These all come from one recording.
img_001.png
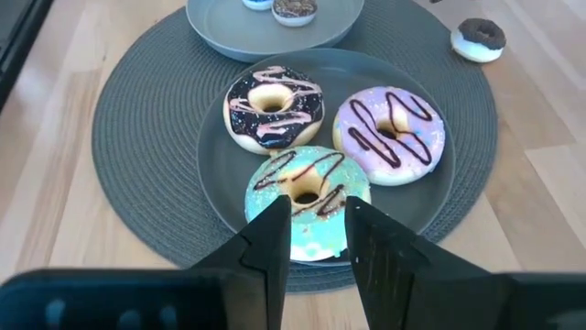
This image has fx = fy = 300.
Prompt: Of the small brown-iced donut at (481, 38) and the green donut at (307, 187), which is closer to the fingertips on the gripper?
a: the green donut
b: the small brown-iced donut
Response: a

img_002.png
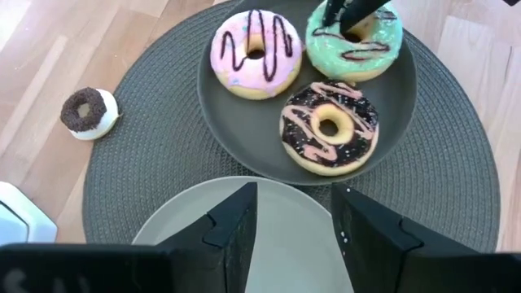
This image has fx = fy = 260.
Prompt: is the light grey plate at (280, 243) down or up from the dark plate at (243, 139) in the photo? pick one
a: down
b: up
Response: a

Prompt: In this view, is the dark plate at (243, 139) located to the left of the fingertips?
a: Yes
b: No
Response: a

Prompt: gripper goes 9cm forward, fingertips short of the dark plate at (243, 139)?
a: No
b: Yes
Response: b

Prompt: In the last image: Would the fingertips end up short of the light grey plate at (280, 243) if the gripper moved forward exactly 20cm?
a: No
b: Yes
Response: a

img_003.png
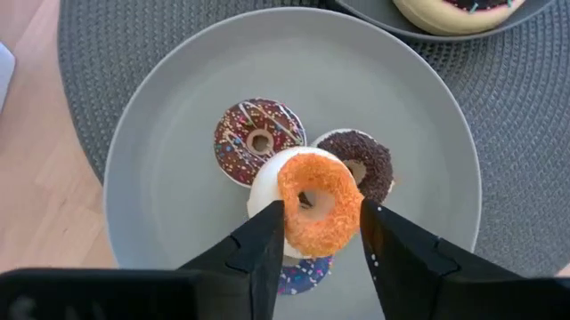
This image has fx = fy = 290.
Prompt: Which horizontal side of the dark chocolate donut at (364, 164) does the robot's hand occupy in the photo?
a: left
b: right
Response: a

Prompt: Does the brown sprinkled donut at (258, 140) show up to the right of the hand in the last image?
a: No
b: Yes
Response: a

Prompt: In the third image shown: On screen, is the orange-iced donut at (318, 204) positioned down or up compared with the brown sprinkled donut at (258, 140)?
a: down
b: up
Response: a

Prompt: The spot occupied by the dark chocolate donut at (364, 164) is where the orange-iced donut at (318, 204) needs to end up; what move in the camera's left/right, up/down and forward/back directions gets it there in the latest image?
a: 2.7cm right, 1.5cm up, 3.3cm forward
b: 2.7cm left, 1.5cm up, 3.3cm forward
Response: a

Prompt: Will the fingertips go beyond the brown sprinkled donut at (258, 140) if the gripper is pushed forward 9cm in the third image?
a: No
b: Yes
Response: b

